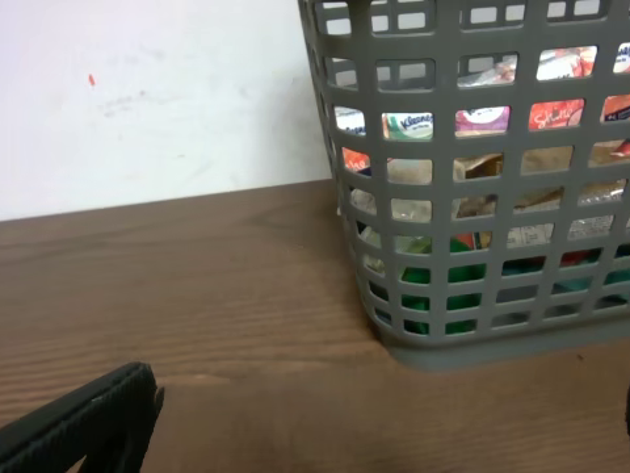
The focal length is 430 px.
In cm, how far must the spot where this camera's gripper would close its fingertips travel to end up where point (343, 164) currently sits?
15.3

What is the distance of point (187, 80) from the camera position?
551 millimetres

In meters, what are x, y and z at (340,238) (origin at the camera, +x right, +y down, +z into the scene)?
(0.030, 0.002, 0.479)

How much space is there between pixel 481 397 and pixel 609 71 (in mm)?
210

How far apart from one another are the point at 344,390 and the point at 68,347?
0.241m

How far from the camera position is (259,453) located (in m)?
0.268

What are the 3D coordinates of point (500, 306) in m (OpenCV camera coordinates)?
(0.117, 0.044, 0.258)

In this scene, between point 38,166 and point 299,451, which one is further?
point 38,166

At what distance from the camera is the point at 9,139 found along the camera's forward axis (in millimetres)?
572

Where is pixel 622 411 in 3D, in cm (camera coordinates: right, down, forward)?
(6.0, 3.4, 7.7)

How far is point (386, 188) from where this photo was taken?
212 millimetres

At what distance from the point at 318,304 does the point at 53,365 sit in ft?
0.715

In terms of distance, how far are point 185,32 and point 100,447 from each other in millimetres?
542

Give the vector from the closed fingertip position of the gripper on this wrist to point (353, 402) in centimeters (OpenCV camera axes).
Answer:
(1.8, 8.0, 19.5)

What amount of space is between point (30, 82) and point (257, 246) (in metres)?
0.341

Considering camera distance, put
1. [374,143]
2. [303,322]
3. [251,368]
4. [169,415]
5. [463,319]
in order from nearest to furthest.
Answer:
[169,415] → [374,143] → [463,319] → [251,368] → [303,322]

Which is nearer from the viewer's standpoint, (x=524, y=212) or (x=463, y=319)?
(x=524, y=212)

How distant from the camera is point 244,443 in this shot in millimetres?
276

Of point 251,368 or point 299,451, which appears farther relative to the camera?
point 251,368

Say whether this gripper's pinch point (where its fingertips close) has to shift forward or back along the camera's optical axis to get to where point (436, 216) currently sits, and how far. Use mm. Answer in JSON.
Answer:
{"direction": "forward", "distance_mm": 119}

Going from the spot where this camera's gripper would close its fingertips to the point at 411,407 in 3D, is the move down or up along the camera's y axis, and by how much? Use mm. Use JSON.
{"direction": "down", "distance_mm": 81}

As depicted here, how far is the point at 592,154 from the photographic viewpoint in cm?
22.1

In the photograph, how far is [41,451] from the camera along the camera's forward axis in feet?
0.213

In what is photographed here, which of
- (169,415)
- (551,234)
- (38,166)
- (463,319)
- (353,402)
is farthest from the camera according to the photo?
(38,166)

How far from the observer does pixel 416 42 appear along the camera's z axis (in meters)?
0.165

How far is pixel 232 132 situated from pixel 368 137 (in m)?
0.420

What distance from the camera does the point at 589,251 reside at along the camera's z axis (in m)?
0.253
